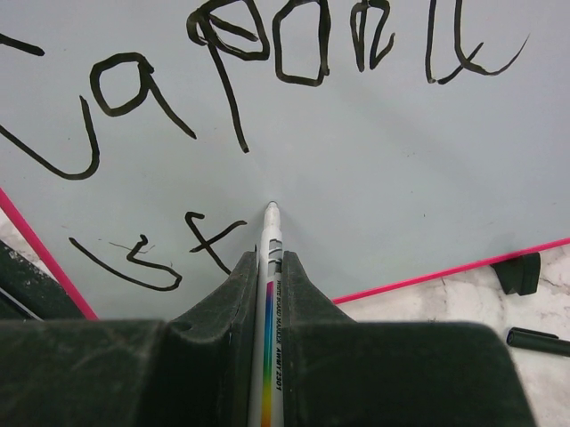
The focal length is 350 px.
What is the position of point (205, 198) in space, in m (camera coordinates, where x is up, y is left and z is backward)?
(0.009, 0.043, -0.184)

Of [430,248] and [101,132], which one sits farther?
[430,248]

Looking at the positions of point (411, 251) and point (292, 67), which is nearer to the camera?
point (292, 67)

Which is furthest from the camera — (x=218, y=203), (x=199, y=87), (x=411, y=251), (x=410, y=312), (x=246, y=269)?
(x=410, y=312)

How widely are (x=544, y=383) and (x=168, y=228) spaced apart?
267 mm

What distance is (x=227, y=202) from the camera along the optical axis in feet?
0.615

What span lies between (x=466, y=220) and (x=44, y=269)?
1.030 ft

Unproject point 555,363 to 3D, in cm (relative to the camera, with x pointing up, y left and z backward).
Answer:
(-10.3, -18.6, -24.0)

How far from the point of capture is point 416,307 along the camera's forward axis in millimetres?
258

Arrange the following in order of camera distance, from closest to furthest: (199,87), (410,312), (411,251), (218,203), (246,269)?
(246,269)
(199,87)
(218,203)
(411,251)
(410,312)

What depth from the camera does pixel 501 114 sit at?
0.187m

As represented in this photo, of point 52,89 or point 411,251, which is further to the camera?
point 411,251

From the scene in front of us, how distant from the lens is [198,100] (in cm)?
15.6

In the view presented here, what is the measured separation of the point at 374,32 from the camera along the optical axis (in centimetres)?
15.3

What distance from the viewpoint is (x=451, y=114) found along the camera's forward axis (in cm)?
18.2

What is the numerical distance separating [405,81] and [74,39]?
144 mm

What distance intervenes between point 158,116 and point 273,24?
0.064 metres

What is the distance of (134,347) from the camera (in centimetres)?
3.4

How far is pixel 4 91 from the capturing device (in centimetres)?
14.0

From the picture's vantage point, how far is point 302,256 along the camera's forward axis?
0.711 feet

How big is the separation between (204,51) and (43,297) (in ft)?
0.841

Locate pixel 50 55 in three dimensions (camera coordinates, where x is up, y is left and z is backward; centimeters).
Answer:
(6.3, 9.4, -13.7)

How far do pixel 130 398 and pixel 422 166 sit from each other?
0.634ft
